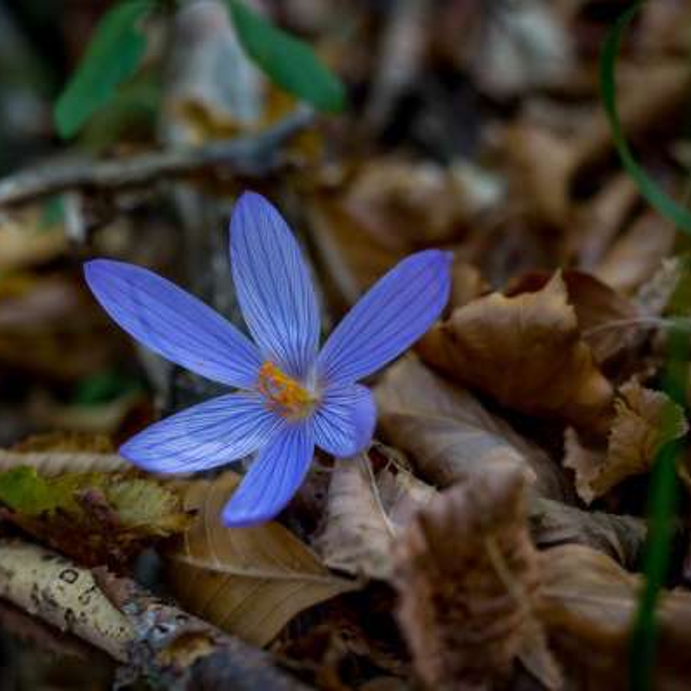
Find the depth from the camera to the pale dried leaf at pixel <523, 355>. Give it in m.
It's about 0.311 m away.
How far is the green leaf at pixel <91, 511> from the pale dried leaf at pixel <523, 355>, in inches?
It comes to 3.5 in.
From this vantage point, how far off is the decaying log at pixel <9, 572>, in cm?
Around 31.6 cm.
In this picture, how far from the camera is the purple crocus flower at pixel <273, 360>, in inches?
12.1 in from the camera.
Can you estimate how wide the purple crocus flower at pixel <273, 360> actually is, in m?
Looks like 0.067 m.
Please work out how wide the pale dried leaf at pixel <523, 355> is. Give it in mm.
roughly 35 mm
